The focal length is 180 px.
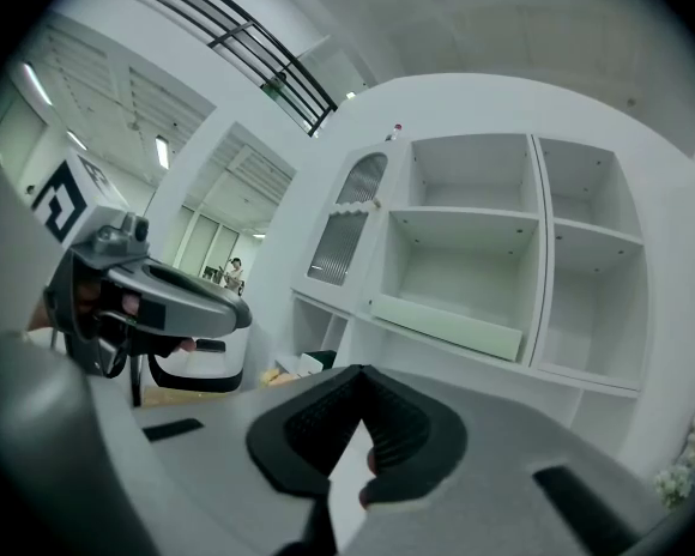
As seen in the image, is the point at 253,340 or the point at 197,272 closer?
the point at 253,340

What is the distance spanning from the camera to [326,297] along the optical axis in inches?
20.60

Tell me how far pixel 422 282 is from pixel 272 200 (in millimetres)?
3215

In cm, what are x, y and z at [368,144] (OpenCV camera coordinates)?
(13.0, -91.3, 106.4)

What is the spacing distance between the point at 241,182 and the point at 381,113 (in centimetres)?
243.2

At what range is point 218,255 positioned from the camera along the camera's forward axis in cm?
568.4

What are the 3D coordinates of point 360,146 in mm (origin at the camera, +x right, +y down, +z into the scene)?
(76, -932, 1116)

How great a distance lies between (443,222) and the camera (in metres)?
0.45

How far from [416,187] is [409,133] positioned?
1.857 feet

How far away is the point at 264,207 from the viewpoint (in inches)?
135.88

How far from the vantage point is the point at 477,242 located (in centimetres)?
46.3

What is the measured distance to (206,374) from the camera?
2.379 feet

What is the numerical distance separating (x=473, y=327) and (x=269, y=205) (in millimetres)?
3784

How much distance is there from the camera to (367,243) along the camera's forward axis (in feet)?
1.63

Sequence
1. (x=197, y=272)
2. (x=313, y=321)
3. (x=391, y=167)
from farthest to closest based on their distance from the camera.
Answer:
(x=197, y=272)
(x=313, y=321)
(x=391, y=167)

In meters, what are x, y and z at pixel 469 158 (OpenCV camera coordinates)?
(0.424, -0.427, 0.490)

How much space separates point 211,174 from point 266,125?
1788 millimetres

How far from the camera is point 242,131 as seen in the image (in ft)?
4.11

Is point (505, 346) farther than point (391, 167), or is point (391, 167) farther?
point (391, 167)

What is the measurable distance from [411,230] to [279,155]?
5.445 ft

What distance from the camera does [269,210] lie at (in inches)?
139.40

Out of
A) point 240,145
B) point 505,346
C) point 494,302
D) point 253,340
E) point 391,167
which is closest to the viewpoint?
point 505,346

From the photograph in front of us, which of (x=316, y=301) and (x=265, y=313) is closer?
(x=316, y=301)
